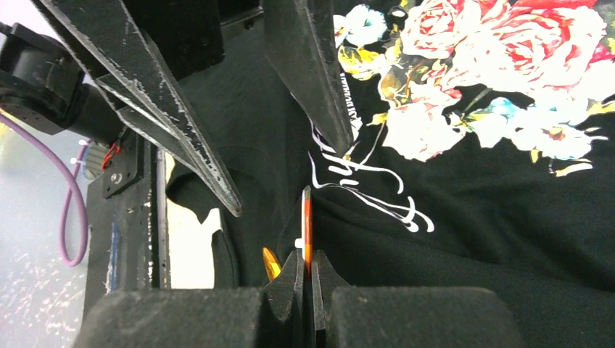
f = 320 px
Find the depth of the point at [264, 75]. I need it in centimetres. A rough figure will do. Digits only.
31
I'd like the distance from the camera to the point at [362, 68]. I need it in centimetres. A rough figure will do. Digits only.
25
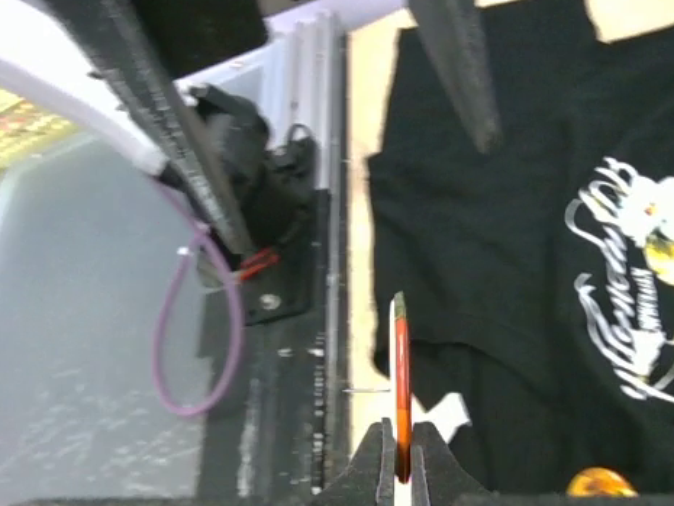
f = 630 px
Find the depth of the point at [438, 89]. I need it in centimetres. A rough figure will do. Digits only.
60
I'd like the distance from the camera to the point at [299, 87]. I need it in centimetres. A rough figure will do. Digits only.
70
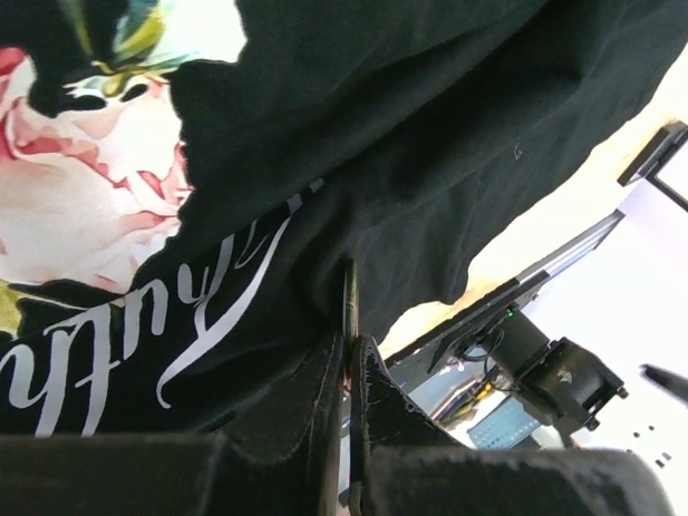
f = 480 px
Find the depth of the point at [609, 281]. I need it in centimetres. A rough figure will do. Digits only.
74
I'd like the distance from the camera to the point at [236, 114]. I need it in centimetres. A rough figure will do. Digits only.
12
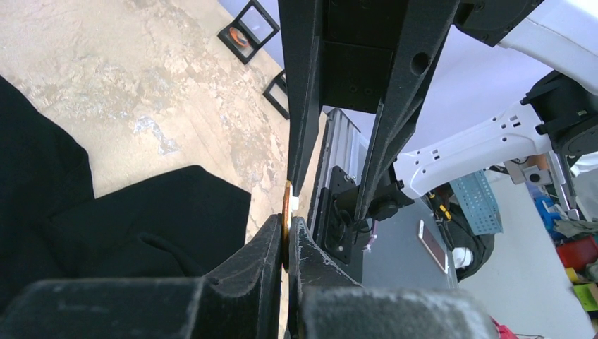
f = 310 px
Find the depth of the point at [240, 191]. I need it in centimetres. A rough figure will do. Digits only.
43
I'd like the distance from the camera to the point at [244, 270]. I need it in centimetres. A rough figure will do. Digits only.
8
